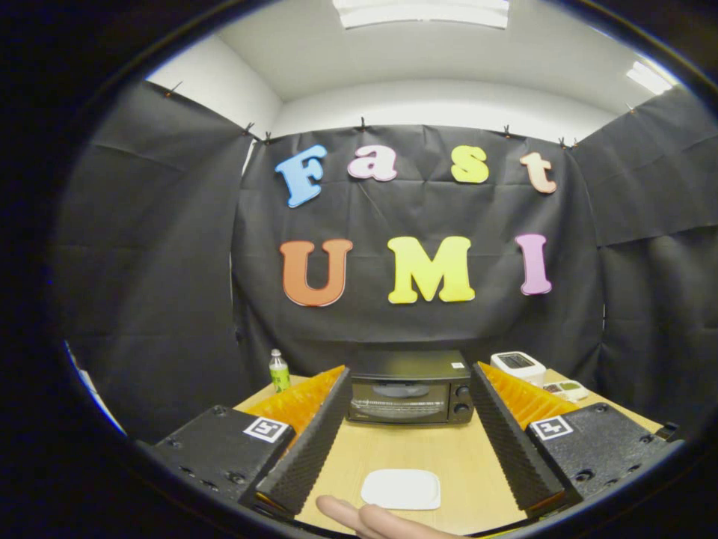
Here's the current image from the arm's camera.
From where the picture was taken, the black toaster oven @ (409, 388) is about 19.6 inches away.
Seen from the camera, the white appliance @ (517, 366) lies at a depth of 20.7 inches.
The wooden table @ (413, 448) is at a depth of 16.6 inches.
Measured in 3D, the distance from the white appliance @ (517, 366) to the black toaster oven @ (409, 388) is 12.8 inches.
For the small green bottle @ (279, 370) versus pixel (392, 265), closer to the camera is the small green bottle @ (279, 370).
Along the camera's viewing axis, pixel (478, 165) is 40.3 inches out.
Seen from the camera, pixel (335, 156) lies at a depth of 45.7 inches.
